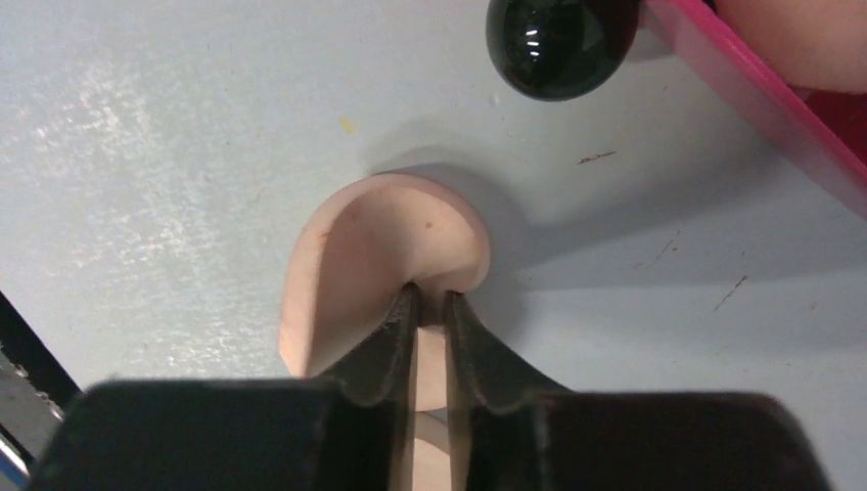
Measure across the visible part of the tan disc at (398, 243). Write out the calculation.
True size ~ 6.3 cm
Endpoints: (283, 307), (468, 205)
Size in pixels = sqrt((468 - 283)**2 + (307 - 205)**2) = 211 px
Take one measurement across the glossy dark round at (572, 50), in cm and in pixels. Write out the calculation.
True size ~ 2.8 cm
Endpoints: (489, 50), (628, 50)
Size in pixels = 628 - 489 = 139 px
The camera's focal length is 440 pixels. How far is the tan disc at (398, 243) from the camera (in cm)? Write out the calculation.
Depth = focal length * true size / size in pixels = 440 * 6.3 / 211 = 13.1 cm
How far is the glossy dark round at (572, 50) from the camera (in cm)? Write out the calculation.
Depth = focal length * true size / size in pixels = 440 * 2.8 / 139 = 8.9 cm
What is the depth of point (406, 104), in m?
0.127
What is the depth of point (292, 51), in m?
0.123
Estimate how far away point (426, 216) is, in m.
0.132
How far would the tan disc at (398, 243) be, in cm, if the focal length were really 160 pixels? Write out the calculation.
Depth = focal length * true size / size in pixels = 160 * 6.3 / 211 = 4.8 cm
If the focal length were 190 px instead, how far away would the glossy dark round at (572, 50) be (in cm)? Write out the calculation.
Depth = focal length * true size / size in pixels = 190 * 2.8 / 139 = 3.8 cm
